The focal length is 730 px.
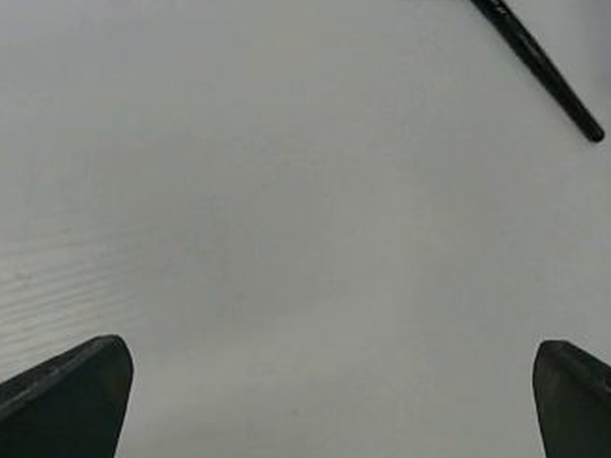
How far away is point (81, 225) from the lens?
0.361 m

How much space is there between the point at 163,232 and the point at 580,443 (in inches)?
11.20

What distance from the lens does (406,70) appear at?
1.472 ft

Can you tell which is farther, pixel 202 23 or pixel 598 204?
pixel 598 204

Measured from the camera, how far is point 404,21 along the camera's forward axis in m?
0.456

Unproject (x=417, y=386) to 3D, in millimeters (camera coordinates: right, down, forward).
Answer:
(63, 88, 402)

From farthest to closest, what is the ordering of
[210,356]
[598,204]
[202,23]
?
1. [598,204]
2. [202,23]
3. [210,356]

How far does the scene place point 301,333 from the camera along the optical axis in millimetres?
387

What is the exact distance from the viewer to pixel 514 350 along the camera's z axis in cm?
43.1

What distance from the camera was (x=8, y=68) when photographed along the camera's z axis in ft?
1.201

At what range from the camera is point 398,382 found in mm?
399

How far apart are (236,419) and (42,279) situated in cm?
11.5

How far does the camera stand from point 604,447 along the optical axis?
0.104m

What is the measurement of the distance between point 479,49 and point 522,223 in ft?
0.383

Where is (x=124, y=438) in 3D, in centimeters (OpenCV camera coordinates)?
(-8.5, 9.8, 34.4)

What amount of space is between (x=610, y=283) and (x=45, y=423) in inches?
16.91

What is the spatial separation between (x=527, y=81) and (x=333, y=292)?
0.206 m

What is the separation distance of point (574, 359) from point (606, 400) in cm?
2.1

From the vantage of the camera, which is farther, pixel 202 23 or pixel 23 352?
pixel 202 23

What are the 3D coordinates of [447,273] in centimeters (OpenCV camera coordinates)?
(8.4, 2.7, 42.6)

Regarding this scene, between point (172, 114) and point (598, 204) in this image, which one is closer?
point (172, 114)

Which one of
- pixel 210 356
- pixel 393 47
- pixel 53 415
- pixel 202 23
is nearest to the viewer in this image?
pixel 53 415

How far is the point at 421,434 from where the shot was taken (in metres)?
0.396
